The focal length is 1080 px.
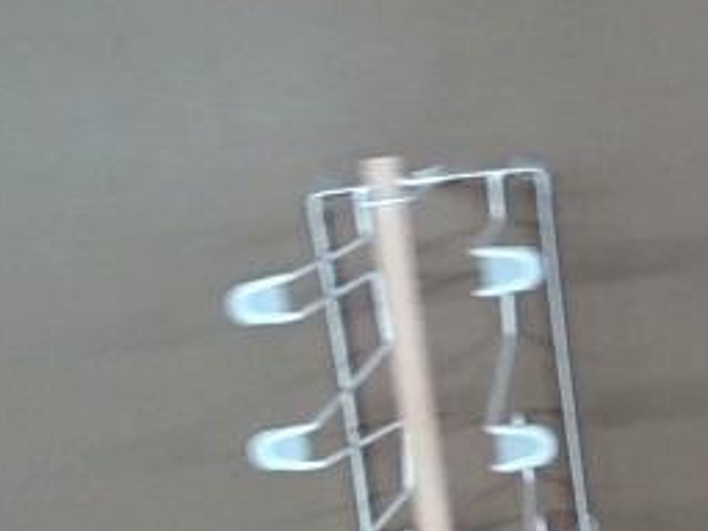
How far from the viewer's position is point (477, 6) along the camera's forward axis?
0.602 metres

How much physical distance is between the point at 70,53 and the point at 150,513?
0.270 m

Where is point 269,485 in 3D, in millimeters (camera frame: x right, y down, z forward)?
(-49, 132, 656)

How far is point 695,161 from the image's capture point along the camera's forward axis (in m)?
0.589

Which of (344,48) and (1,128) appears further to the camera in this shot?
(1,128)

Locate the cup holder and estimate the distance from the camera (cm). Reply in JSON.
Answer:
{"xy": [518, 449], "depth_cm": 46.6}

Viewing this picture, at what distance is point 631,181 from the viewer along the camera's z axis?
0.596m

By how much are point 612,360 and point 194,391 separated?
24.6cm

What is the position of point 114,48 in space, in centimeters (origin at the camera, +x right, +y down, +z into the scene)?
(-12.9, -12.0, 64.2)

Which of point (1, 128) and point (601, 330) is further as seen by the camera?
point (1, 128)

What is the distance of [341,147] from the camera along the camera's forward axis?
625 millimetres

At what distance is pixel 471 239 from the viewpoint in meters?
0.617

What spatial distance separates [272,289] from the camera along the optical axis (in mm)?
479

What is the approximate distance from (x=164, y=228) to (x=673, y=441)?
1.050 feet

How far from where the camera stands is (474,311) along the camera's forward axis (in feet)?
2.040

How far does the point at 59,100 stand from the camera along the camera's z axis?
651mm

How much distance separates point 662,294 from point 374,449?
19.3 cm
